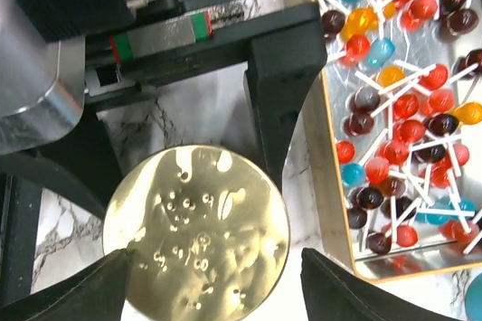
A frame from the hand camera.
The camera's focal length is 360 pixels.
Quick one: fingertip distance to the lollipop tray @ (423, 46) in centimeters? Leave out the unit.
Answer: 18.3
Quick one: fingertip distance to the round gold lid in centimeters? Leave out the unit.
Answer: 1.8
